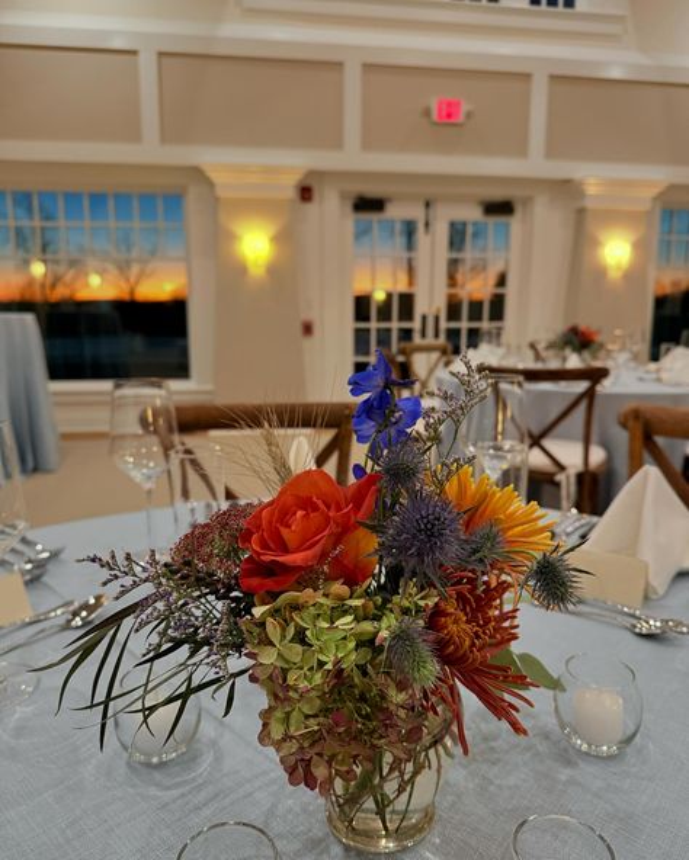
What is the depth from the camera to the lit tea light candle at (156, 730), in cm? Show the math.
Edge pixels: (159, 708), (159, 764)
Actual size across the line of sight ≈ 5.2 cm
Size in pixels = 764 − 708 = 56 px
Focal length ≈ 650 px
Distance from the camera = focal length × actual size ÷ size in pixels = 650 × 5.2 ÷ 56 = 60.4 cm
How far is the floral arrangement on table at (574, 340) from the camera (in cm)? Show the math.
Edge pixels: (547, 343), (602, 348)
Actual size across the line of sight ≈ 32.0 cm
Size in pixels = √((602 − 547)² + (348 − 343)²) = 55 px
Distance from the camera = focal length × actual size ÷ size in pixels = 650 × 32.0 ÷ 55 = 378.2 cm
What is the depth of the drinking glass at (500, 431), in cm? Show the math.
Edge pixels: (510, 380), (523, 499)
Actual size across the line of sight ≈ 22.1 cm
Size in pixels = √((523 − 510)² + (499 − 380)²) = 120 px
Distance from the camera = focal length × actual size ÷ size in pixels = 650 × 22.1 ÷ 120 = 119.7 cm
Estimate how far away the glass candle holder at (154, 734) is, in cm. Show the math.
Edge pixels: (157, 674), (157, 765)
Actual size across the line of sight ≈ 8.6 cm
Size in pixels = 765 − 674 = 91 px
Distance from the camera = focal length × actual size ÷ size in pixels = 650 × 8.6 ÷ 91 = 61.4 cm
